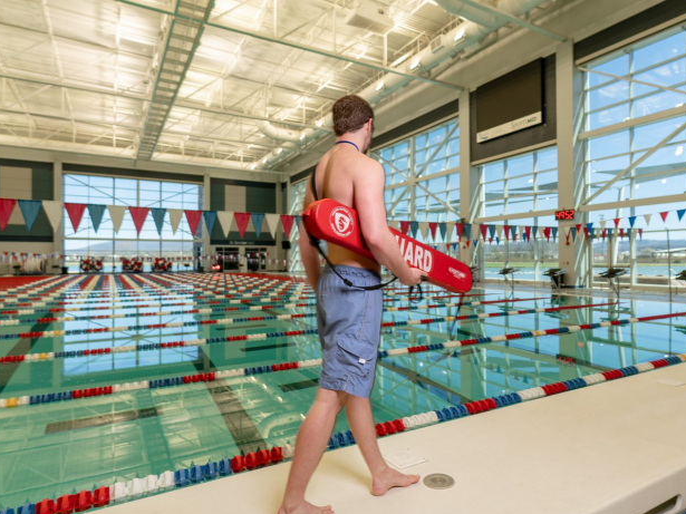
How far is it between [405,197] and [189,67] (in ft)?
30.7

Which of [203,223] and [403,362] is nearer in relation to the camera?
[403,362]

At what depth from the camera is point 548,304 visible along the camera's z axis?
28.2ft

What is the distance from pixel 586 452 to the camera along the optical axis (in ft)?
5.45

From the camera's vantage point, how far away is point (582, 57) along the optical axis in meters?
11.3

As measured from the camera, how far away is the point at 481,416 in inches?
85.1

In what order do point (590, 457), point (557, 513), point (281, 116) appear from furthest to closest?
1. point (281, 116)
2. point (590, 457)
3. point (557, 513)

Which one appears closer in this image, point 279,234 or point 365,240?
point 365,240

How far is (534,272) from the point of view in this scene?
1485 centimetres

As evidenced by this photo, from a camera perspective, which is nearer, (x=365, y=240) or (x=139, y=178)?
(x=365, y=240)

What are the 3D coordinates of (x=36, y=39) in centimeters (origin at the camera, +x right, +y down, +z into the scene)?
(-923, -668, 1534)

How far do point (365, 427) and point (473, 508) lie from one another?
0.40 metres

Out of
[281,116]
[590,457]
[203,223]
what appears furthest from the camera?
[203,223]

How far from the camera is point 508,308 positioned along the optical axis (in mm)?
8100

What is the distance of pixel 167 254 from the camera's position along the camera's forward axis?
2786 cm

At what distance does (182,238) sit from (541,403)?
27563 mm

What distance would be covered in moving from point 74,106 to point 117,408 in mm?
21423

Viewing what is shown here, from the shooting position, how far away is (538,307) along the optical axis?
8179 mm

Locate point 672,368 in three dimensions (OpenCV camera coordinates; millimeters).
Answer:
(2266, 765, 2888)

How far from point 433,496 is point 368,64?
12628 millimetres

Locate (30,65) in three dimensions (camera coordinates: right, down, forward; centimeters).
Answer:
(-1039, -652, 1699)

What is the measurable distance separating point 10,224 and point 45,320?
68.3 ft

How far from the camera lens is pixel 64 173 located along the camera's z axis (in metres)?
25.8
